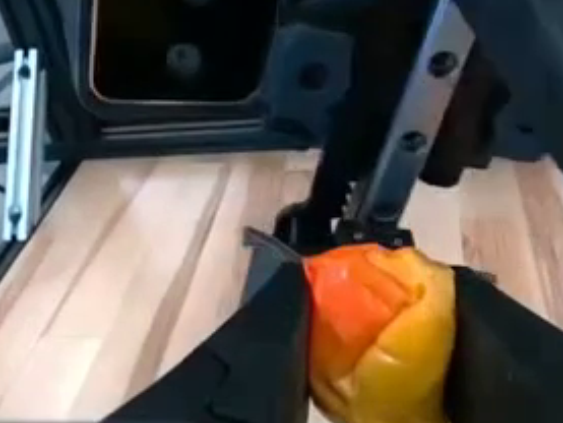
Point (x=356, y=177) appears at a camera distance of 6 inches.
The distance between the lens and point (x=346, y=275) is 4 inches.
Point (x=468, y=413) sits 3 inches from the camera.
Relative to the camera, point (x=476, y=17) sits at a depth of 3 inches.
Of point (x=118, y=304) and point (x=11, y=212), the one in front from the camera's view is point (x=118, y=304).
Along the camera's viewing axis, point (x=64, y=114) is 22 inches out.
